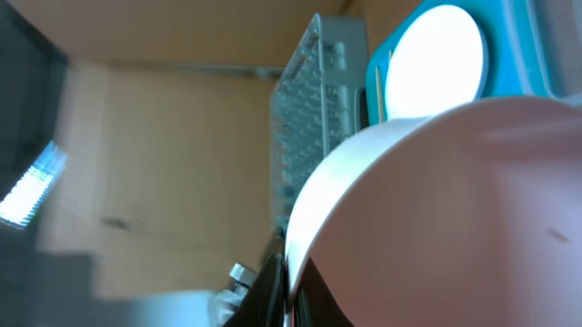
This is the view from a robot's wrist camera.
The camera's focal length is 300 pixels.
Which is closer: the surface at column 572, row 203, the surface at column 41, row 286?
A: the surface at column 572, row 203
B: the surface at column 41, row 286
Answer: A
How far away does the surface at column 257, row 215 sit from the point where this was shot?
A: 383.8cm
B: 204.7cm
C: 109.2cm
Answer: C
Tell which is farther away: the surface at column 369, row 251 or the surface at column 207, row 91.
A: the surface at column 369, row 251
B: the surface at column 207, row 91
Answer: B
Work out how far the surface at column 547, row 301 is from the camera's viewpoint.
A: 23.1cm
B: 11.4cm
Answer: B
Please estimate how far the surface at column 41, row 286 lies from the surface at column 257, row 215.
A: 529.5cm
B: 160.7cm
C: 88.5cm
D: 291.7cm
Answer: B
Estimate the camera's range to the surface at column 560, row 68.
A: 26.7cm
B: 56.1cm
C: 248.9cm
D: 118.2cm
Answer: A
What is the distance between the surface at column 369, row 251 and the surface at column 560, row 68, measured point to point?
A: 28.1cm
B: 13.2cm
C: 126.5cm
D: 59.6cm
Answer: A
